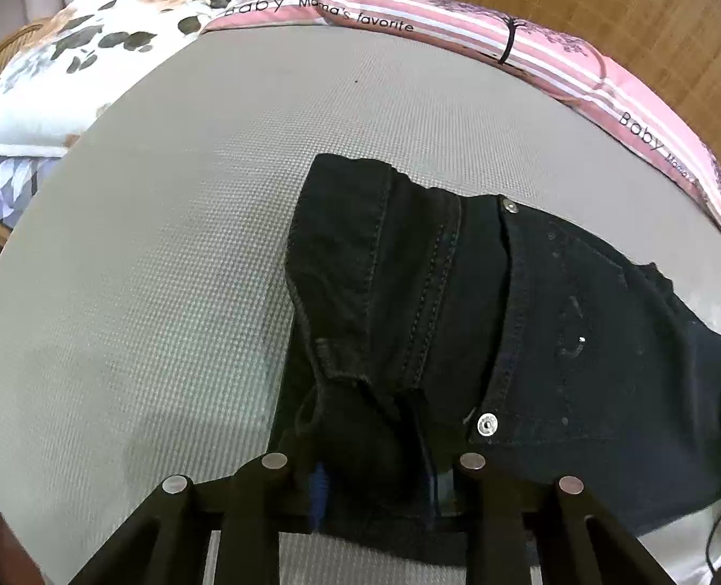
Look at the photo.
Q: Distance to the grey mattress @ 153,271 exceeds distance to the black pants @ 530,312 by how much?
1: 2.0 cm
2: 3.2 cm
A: 2
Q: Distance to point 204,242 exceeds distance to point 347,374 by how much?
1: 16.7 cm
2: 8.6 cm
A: 2
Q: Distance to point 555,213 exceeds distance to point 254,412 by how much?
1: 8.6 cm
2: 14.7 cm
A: 1
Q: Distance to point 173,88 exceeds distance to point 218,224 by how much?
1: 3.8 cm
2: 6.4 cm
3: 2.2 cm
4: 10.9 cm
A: 2
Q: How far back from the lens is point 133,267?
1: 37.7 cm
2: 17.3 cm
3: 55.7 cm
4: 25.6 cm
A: 2
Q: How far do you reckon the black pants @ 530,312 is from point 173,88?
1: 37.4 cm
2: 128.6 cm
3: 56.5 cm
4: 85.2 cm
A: 1
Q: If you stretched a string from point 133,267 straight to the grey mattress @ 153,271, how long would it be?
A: 1.7 cm.
